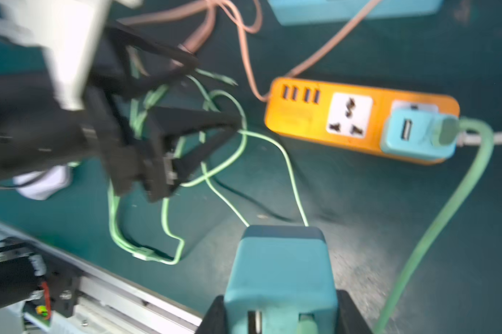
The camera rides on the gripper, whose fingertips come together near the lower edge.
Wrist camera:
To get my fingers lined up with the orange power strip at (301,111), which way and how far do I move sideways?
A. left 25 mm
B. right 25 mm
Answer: B.
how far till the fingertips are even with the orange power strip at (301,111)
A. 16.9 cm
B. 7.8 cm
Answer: A.
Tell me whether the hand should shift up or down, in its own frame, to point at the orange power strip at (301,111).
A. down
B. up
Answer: B.
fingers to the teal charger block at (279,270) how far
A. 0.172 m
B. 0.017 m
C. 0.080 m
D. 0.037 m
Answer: B.
